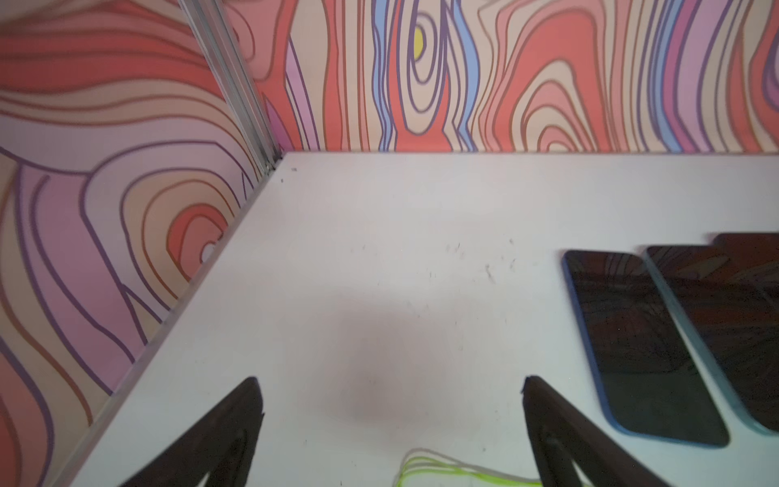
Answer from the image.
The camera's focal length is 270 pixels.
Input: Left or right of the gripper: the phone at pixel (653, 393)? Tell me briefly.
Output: Pretty sure it's right.
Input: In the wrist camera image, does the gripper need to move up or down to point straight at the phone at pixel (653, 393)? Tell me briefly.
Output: Down, toward the phone at pixel (653, 393).
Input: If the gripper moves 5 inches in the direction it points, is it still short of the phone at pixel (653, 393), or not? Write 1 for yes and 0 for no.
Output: 0
